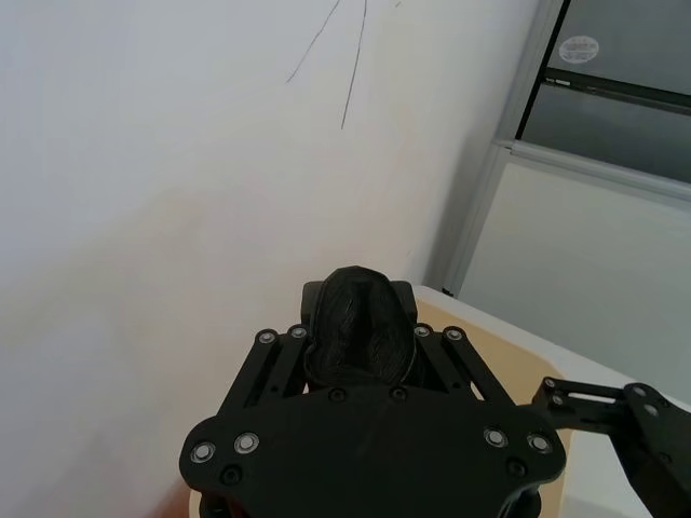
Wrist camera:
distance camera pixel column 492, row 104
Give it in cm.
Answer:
Seen from the camera, pixel column 492, row 104 lies at a depth of 91.2 centimetres.
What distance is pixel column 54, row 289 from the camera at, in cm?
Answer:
Along the camera's viewing axis, pixel column 54, row 289 is 17.9 centimetres out.
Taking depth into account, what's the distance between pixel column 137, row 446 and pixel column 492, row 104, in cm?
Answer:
The segment joining pixel column 137, row 446 and pixel column 492, row 104 has a length of 91.0 centimetres.
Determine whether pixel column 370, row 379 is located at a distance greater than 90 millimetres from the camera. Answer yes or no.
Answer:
yes
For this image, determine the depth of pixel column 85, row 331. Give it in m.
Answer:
Relative to the camera, pixel column 85, row 331 sits at a depth of 0.200 metres.
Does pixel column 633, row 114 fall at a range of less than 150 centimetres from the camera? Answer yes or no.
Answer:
yes
